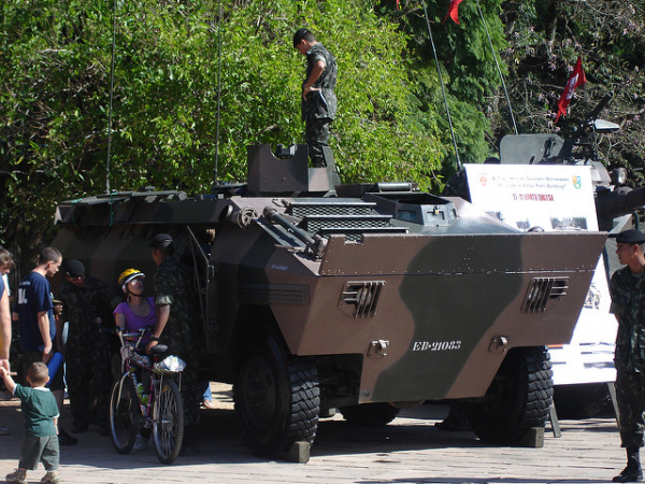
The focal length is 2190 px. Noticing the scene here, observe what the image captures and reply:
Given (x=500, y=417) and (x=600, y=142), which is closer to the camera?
(x=500, y=417)

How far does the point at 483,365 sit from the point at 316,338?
2.10m

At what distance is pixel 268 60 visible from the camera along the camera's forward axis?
84.7ft

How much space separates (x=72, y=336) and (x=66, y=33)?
1058 centimetres

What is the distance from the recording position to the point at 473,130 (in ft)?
128

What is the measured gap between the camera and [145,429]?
58.5 feet

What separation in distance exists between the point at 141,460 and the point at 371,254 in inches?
106

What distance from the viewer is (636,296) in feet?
48.0

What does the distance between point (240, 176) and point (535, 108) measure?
21147mm

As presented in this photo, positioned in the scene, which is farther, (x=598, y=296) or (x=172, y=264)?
(x=598, y=296)

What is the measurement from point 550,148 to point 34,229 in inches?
352

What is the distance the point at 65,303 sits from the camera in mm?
20094

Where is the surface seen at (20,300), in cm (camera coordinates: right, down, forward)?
(-248, 48, 1798)

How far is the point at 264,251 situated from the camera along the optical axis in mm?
16281

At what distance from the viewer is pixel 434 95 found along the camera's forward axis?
38687 mm

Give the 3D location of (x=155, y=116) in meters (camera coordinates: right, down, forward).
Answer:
(-1.93, -1.45, 25.27)

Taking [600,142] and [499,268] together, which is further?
[600,142]

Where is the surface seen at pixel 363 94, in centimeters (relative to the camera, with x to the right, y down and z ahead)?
(50, -180, 2658)

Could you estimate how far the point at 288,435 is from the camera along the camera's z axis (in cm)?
1612

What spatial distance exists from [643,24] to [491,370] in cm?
3074

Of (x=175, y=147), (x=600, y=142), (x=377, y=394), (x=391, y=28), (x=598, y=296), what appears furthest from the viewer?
(x=600, y=142)

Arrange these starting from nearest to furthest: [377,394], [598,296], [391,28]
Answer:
1. [377,394]
2. [598,296]
3. [391,28]

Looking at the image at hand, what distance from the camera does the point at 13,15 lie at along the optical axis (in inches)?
1062
